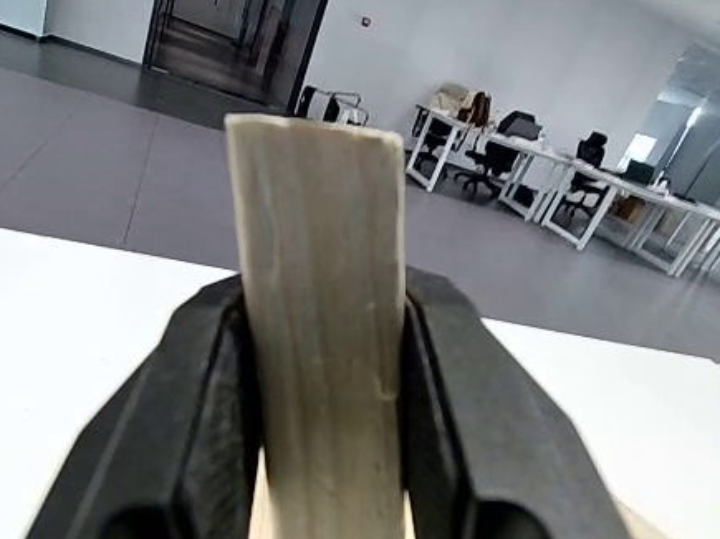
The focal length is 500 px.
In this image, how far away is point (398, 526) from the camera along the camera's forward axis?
8.3 cm

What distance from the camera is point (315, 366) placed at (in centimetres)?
7.6

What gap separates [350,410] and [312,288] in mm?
21

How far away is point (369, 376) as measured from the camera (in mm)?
76

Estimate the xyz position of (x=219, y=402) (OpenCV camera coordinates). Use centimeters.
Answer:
(-1.8, 1.7, 6.4)

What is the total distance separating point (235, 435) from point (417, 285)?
0.035m

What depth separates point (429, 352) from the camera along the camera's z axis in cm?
6.8

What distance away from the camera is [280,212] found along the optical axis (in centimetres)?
7.1

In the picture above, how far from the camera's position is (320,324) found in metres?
0.075

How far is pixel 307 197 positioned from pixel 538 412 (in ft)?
0.135

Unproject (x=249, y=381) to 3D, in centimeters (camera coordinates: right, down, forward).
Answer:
(-1.7, 1.7, 7.6)

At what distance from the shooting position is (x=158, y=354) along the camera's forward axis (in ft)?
0.219

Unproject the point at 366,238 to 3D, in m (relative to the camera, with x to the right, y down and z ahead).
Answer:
(0.001, -0.004, 0.072)

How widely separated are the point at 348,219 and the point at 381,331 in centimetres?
1.8

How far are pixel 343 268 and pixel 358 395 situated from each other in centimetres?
2.0

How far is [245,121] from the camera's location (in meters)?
0.068

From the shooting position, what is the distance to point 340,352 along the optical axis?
2.98 inches

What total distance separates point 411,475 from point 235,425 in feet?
0.093
